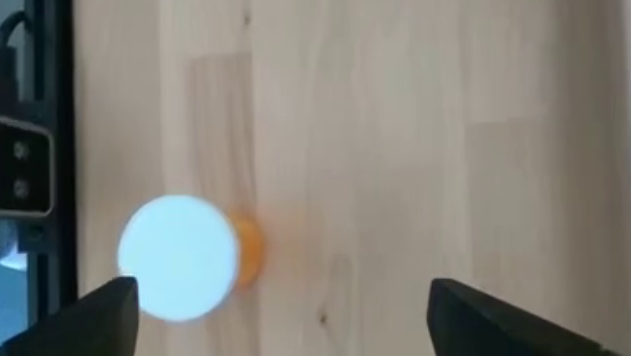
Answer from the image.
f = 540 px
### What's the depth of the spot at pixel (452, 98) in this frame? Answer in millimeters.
248 millimeters, roughly.

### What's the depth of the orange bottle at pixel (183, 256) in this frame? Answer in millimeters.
189 millimeters, roughly.

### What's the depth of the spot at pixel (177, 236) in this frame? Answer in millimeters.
190 millimeters, roughly.

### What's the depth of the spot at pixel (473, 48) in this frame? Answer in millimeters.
248 millimeters, roughly.

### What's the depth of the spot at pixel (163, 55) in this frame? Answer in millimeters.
268 millimeters, roughly.

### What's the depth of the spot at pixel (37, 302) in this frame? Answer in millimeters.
262 millimeters, roughly.

